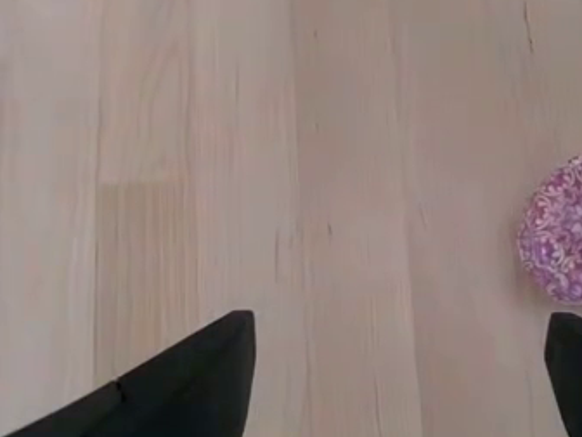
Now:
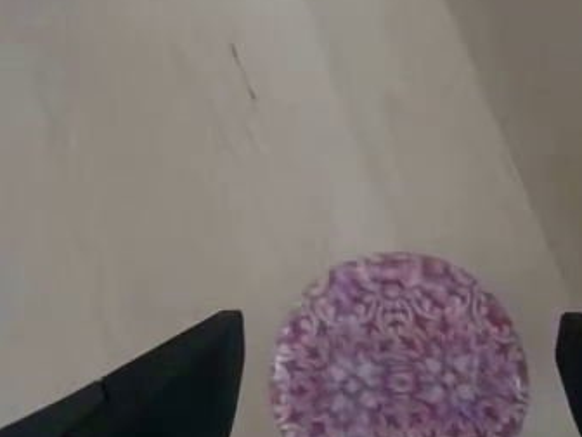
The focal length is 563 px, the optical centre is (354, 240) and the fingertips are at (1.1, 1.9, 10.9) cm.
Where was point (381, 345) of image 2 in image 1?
out of view
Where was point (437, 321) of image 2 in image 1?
out of view
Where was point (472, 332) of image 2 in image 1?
out of view
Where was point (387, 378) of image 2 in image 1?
out of view
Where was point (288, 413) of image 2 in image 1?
[545, 225]
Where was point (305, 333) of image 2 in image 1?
[565, 183]
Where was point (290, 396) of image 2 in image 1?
[549, 215]
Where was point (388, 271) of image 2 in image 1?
out of view
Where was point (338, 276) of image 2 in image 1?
out of view
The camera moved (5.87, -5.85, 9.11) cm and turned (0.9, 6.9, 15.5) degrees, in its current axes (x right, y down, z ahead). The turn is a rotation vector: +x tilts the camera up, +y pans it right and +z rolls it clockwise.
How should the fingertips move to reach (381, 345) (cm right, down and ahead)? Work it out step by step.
Match in image 1: out of view, so can't triangulate
Estimated depth ~ 13.5 cm
Right of the camera = (x - centre x) * depth / focal length = (381 - 354) * 13.5 / 563 = 0.6 cm
Down from the camera = (y - centre y) * depth / focal length = (345 - 240) * 13.5 / 563 = 2.5 cm
From the fingertips = (right, down, depth) - fingertips = (0.6, 2.5, 13.5) - (1.1, 1.9, 10.9) = (-0.5, 0.6, 2.6) cm
Is that point where the fingertips would close? no
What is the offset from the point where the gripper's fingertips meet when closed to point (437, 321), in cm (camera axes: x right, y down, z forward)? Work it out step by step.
Match in image 1: out of view, so can't triangulate
Estimated depth ~ 13.5 cm
Right of the camera = (x - centre x) * depth / focal length = (437 - 354) * 13.5 / 563 = 2.0 cm
Down from the camera = (y - centre y) * depth / focal length = (321 - 240) * 13.5 / 563 = 1.9 cm
From the fingertips = (right, down, depth) - fingertips = (2.0, 1.9, 13.5) - (1.1, 1.9, 10.9) = (0.9, 0.0, 2.6) cm
Is that point where the fingertips would close? no
